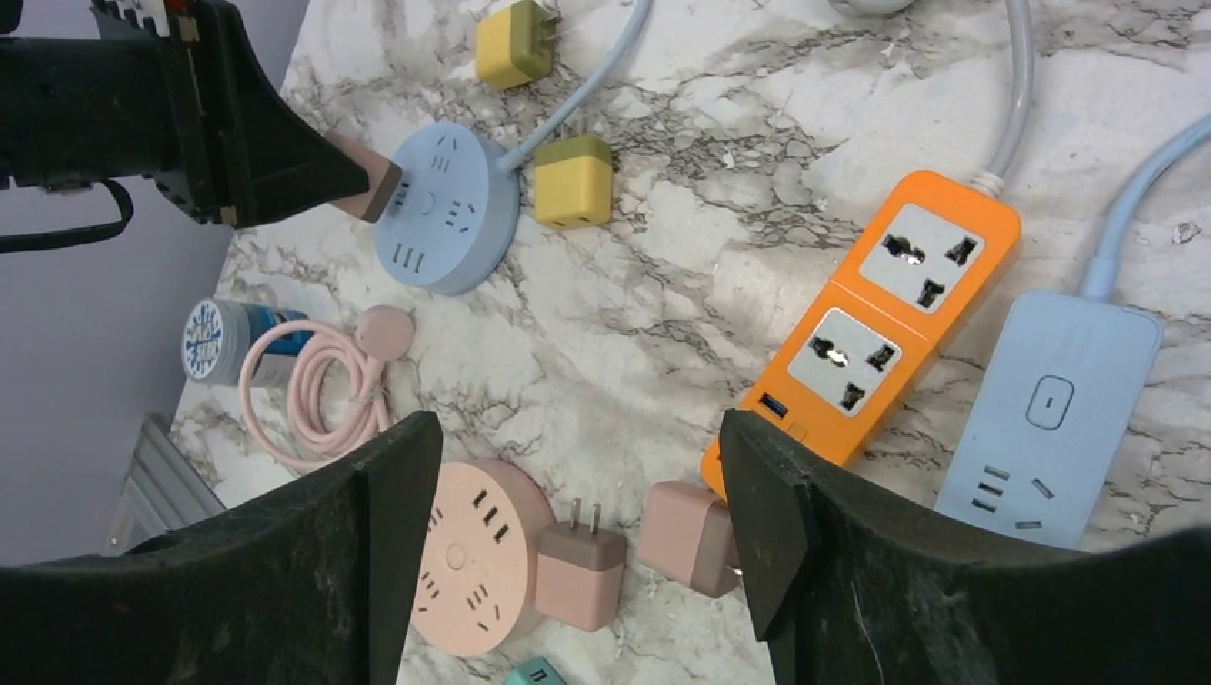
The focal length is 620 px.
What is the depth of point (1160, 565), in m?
0.04
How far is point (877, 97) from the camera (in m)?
0.28
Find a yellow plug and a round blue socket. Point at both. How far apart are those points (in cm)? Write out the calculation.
Yellow plug: pixel (514, 34), depth ≈ 37.2 cm
Round blue socket: pixel (447, 224), depth ≈ 38.4 cm
Offset across the image ≈ 12.1 cm
Depth offset = 38.4 - 37.2 = 1.2 cm
Straight-line distance = sqrt(offset across the image^2 + depth offset^2) = sqrt(12.1^2 + 1.2^2) = 12.2 cm
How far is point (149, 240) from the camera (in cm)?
57.1
